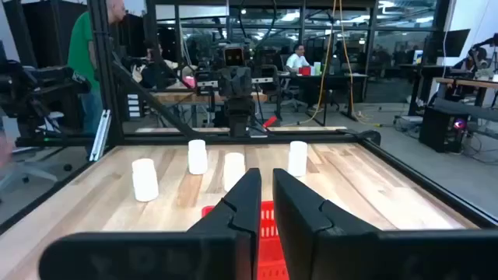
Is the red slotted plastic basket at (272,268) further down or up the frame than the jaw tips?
Down.
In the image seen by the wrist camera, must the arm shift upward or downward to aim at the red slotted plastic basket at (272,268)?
Down.
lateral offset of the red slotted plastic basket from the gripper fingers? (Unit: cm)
Right: 1.9 cm.
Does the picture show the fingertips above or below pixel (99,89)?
Below.
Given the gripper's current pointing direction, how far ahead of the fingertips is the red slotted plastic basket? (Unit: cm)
13.9 cm.
